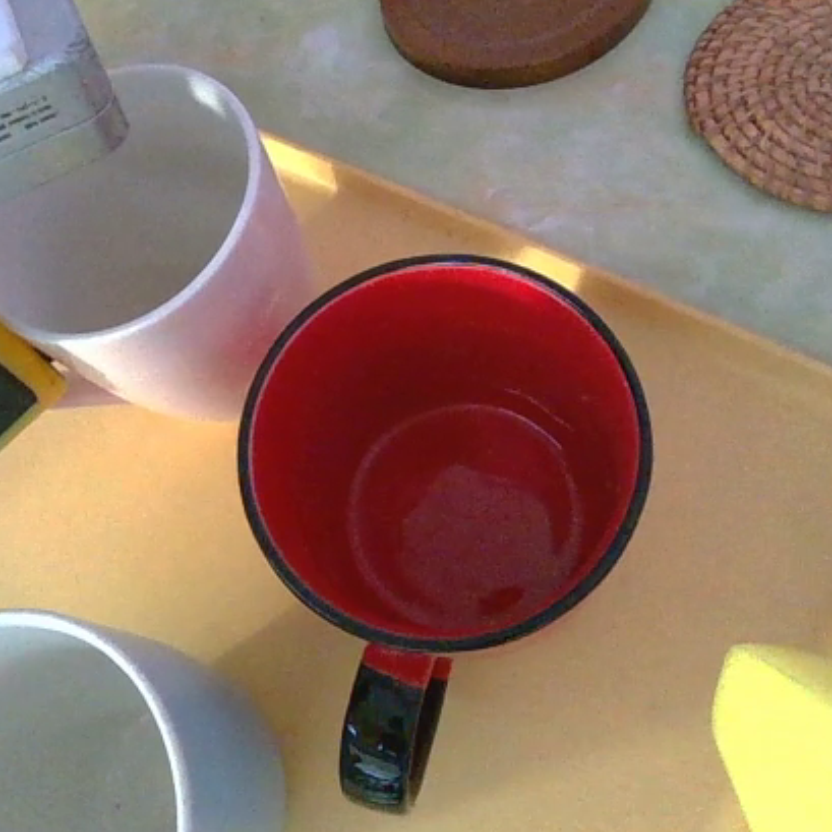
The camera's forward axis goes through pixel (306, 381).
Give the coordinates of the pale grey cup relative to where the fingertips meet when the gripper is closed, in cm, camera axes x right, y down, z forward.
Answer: (-7.1, 6.7, 12.8)
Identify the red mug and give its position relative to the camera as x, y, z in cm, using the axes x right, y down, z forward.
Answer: (4.3, 2.0, 24.9)
